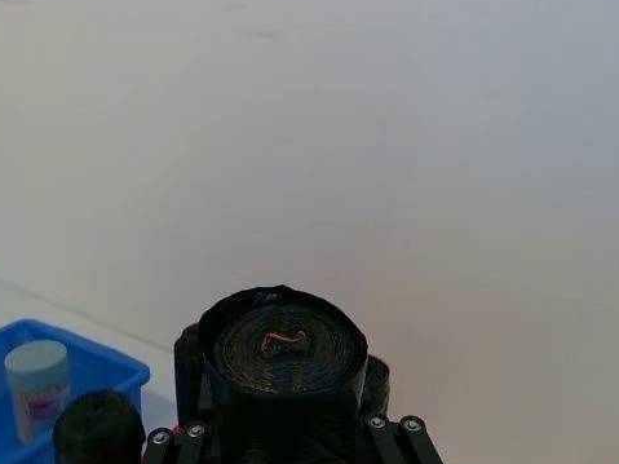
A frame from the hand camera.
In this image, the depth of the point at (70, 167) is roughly 0.58 meters.
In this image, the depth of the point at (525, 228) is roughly 0.37 meters.
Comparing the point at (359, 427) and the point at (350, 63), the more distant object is the point at (350, 63).
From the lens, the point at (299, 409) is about 0.12 meters away.
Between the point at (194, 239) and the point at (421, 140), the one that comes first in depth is the point at (421, 140).
